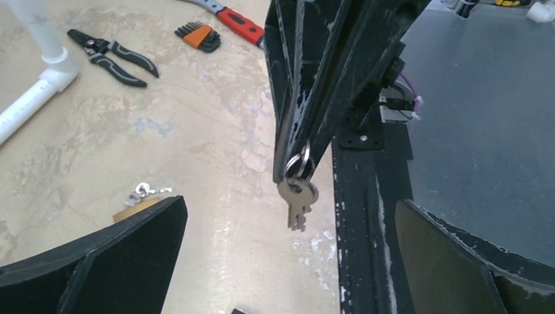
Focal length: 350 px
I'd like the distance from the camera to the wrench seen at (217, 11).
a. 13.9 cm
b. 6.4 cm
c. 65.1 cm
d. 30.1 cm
c. 65.1 cm
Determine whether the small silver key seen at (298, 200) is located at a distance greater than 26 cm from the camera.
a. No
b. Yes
a. No
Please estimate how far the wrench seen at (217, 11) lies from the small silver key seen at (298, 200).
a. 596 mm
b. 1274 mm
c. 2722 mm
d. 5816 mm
a. 596 mm
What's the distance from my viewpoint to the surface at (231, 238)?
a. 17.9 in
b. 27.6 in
a. 17.9 in
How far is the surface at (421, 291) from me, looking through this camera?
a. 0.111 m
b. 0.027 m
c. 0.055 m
a. 0.111 m
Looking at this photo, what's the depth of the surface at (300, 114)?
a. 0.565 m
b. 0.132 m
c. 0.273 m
b. 0.132 m
